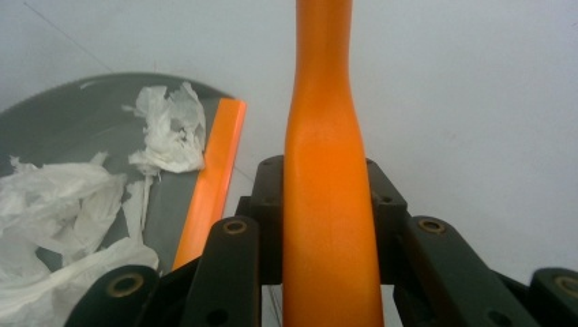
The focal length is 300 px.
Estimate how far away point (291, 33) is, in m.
0.217
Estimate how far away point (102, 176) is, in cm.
17.4
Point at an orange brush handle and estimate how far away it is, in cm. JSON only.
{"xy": [331, 296], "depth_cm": 6.4}
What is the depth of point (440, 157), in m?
0.158
